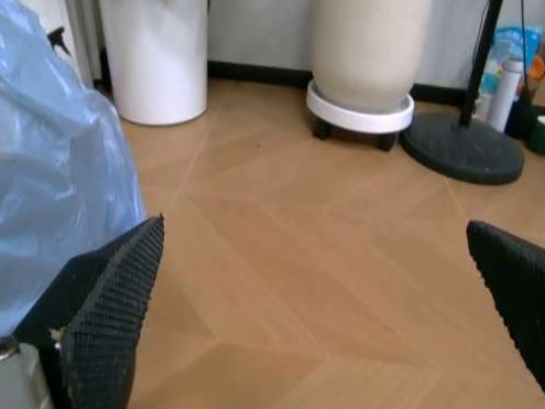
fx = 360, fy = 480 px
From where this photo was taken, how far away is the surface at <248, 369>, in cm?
The depth is 60 centimetres.
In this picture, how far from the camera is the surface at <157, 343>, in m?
I'd estimate 0.63 metres.
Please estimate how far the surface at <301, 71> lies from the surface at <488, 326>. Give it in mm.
It's about 1211 millimetres.
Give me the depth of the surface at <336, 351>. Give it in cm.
I'd say 64 centimetres.
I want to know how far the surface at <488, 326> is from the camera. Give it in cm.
70 centimetres.
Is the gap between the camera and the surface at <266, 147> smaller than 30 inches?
nope
